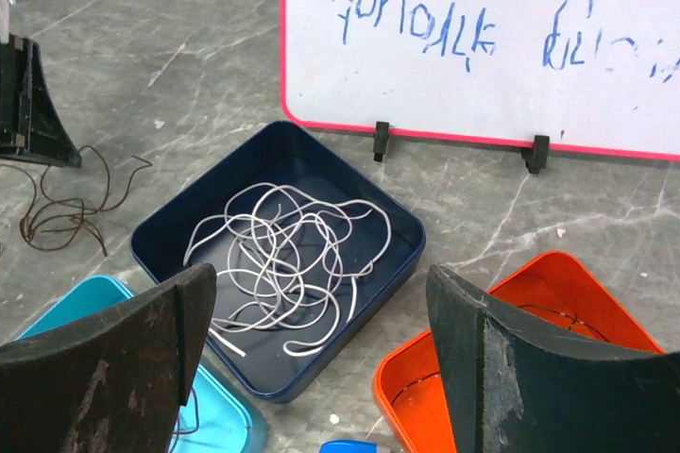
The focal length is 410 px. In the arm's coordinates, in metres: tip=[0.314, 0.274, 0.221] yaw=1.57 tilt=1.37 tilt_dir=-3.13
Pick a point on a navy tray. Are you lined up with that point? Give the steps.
Navy tray: at (281, 158)
Where the gripper would land if lowered straight down: (339, 371)
Gap right in the image ≈ -0.060 m
Gap up in the image ≈ 0.210 m
Image right, in the arm's axes = (cos(yaw), sin(yaw)) = (cos(1.57), sin(1.57)) = (0.001, 1.000)
Image up, in the arm's axes = (-sin(yaw), cos(yaw)) = (-1.000, 0.001)
Move = gap right * image right + gap up * image up = -0.060 * (0.001, 1.000) + 0.210 * (-1.000, 0.001) = (-0.210, -0.060) m
New position = tip + move = (0.314, 0.274) + (-0.210, -0.060) = (0.104, 0.214) m
Distance to move = sqrt((-0.210)^2 + (-0.060)^2) = 0.218 m
Lined up (within 0.02 m)? 0.218 >= 0.02, so no
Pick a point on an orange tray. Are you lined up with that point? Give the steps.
Orange tray: at (552, 287)
Where the gripper would land if lowered straight down: (339, 371)
Gap right in the image ≈ 0.184 m
Gap up in the image ≈ 0.067 m
Image right, in the arm's axes = (cos(yaw), sin(yaw)) = (cos(1.57), sin(1.57)) = (0.001, 1.000)
Image up, in the arm's axes = (-sin(yaw), cos(yaw)) = (-1.000, 0.001)
Move = gap right * image right + gap up * image up = 0.184 * (0.001, 1.000) + 0.067 * (-1.000, 0.001) = (-0.067, 0.184) m
New position = tip + move = (0.314, 0.274) + (-0.067, 0.184) = (0.247, 0.458) m
Distance to move = sqrt((-0.067)^2 + 0.184^2) = 0.196 m
Lined up (within 0.02 m)? 0.196 >= 0.02, so no
